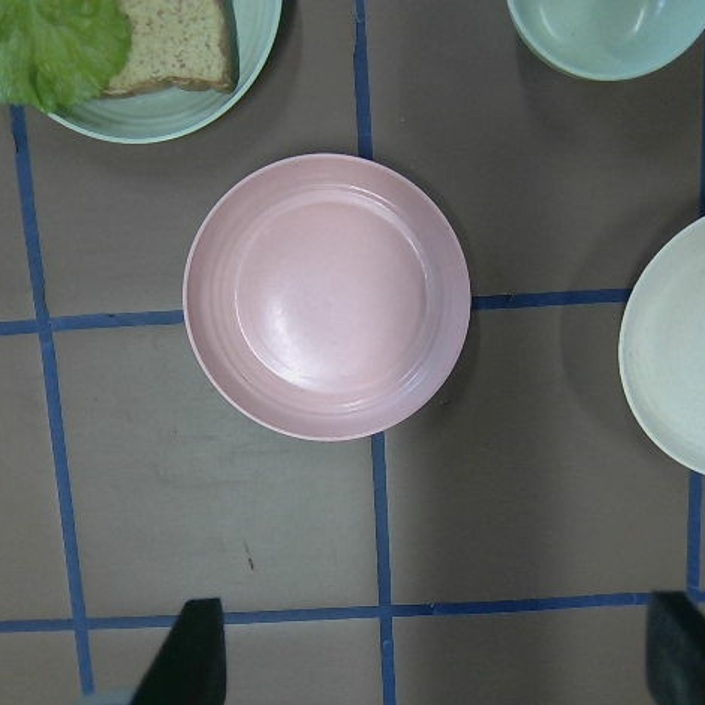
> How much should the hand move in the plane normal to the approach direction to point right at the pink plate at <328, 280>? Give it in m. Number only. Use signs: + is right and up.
-0.05, 0.08
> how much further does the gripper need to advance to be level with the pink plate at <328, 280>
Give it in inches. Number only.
14
